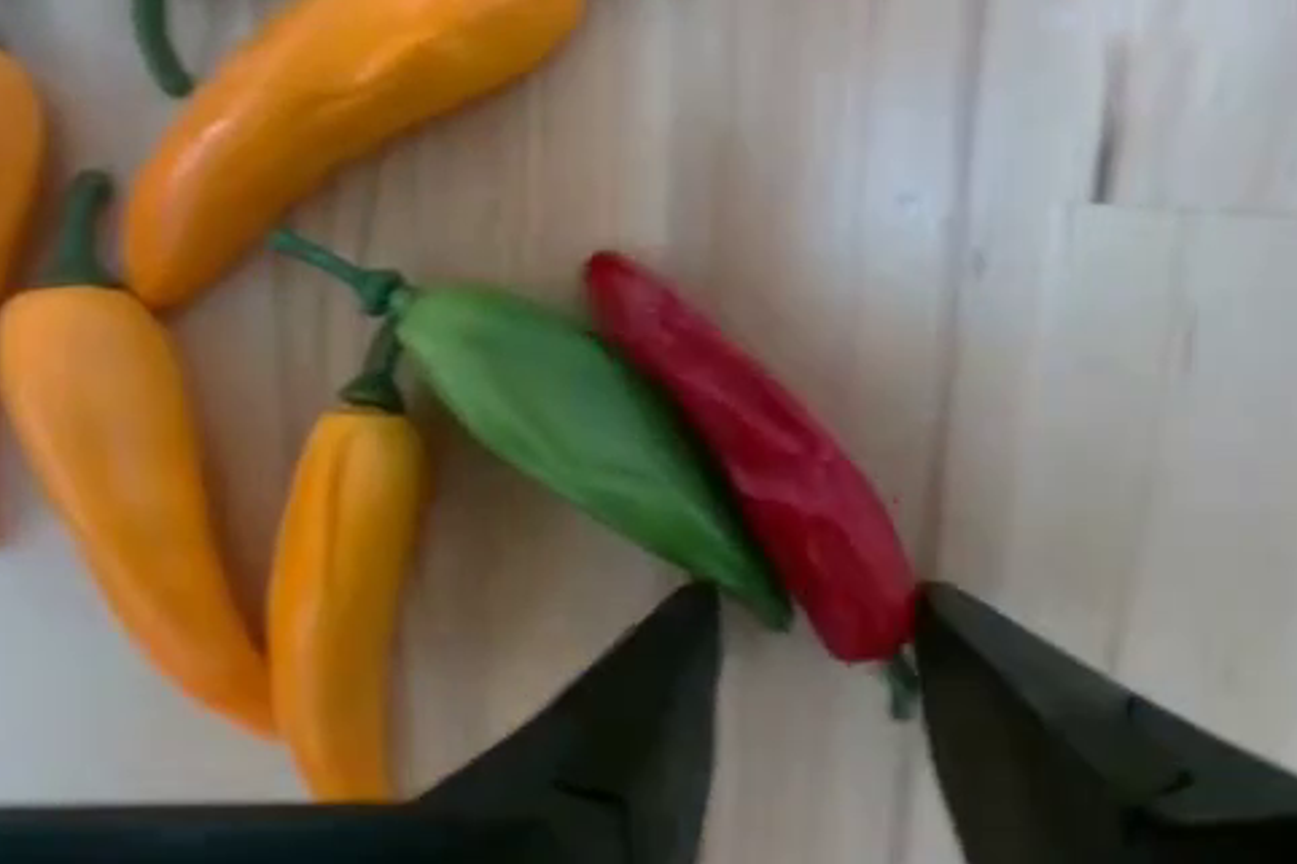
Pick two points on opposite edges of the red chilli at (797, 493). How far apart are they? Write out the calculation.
True size: about 4.9 cm
Opposite edges: (632, 261), (905, 645)
Size in the image = sqrt((905 - 632)^2 + (645 - 261)^2) = 471 px
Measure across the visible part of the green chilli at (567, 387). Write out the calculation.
True size: about 1.5 cm
Opposite edges: (505, 459), (604, 345)
Size in the image = sqrt((604 - 505)^2 + (459 - 345)^2) = 151 px
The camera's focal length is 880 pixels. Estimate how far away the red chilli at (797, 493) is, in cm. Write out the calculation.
Distance from the camera = focal length * true size / size in the image = 880 * 4.9 / 471 = 9.2 cm
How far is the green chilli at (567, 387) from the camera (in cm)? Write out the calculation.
Distance from the camera = focal length * true size / size in the image = 880 * 1.5 / 151 = 8.7 cm
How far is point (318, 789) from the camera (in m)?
0.088
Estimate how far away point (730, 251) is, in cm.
8.9
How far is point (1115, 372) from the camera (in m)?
0.096
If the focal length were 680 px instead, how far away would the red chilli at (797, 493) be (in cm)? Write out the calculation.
Distance from the camera = focal length * true size / size in the image = 680 * 4.9 / 471 = 7.1 cm
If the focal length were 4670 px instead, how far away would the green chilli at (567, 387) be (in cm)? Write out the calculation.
Distance from the camera = focal length * true size / size in the image = 4670 * 1.5 / 151 = 46.4 cm
